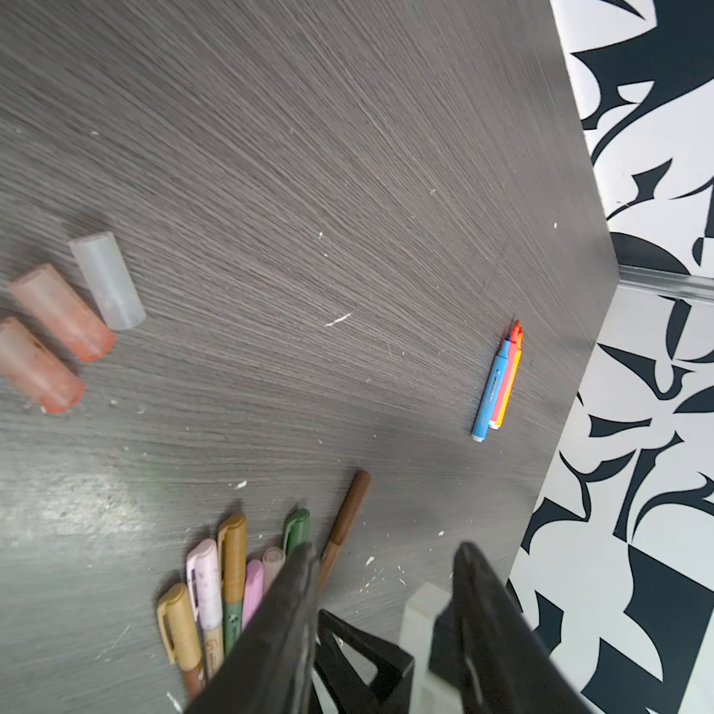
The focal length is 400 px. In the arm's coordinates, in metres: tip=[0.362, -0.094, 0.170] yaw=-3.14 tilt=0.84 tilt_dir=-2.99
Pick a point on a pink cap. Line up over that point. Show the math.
Pink cap: at (41, 288)
Where the gripper would land: (143, 375)
Error right in the image ≈ -0.031 m
Error up in the image ≈ 0.048 m
Image right, in the arm's axes = (cos(yaw), sin(yaw)) = (cos(-3.14), sin(-3.14)) = (-1.000, -0.002)
Image up, in the arm's axes = (-sin(yaw), cos(yaw)) = (0.002, -1.000)
Move = error right · image right + error up · image up = -0.031 · (-1.000, -0.002) + 0.048 · (0.002, -1.000) = (0.031, -0.048) m
Target = tip + move = (0.362, -0.094) + (0.031, -0.048) = (0.393, -0.142) m
Distance to move = √(0.031² + (-0.048)²) = 0.057 m
Lined up before the move (within 0.02 m)? 0.057 ≥ 0.02, so no
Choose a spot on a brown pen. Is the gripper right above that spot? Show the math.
Brown pen: at (362, 479)
Where the gripper would land: (143, 375)
Error right in the image ≈ 0.137 m
Error up in the image ≈ -0.131 m
Image right, in the arm's axes = (cos(yaw), sin(yaw)) = (cos(-3.14), sin(-3.14)) = (-1.000, -0.002)
Image up, in the arm's axes = (-sin(yaw), cos(yaw)) = (0.002, -1.000)
Move = error right · image right + error up · image up = 0.137 · (-1.000, -0.002) + (-0.131) · (0.002, -1.000) = (-0.137, 0.131) m
Target = tip + move = (0.362, -0.094) + (-0.137, 0.131) = (0.225, 0.037) m
Distance to move = √((-0.137)² + 0.131²) = 0.190 m
Lined up (within 0.02 m)? 0.190 ≥ 0.02, so no
